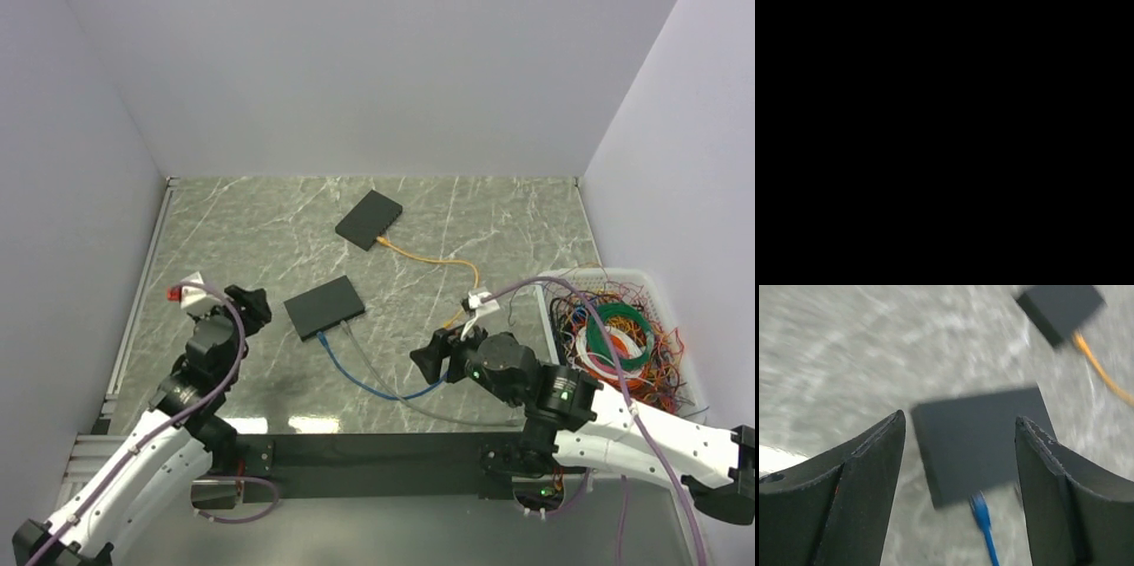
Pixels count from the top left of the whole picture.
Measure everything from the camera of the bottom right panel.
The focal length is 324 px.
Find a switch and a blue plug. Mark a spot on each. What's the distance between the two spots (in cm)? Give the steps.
Switch: pixel (982, 443), depth: about 32.6 cm
Blue plug: pixel (981, 509), depth: about 31.1 cm
Gap across the image: about 6.1 cm
Depth gap = 32.6 - 31.1 = 1.5 cm
Distance = sqrt(gap across the image^2 + depth gap^2) = sqrt(6.1^2 + 1.5^2) = 6.3 cm
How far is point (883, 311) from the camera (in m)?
0.357
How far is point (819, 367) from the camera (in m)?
0.302
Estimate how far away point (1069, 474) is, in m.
0.081
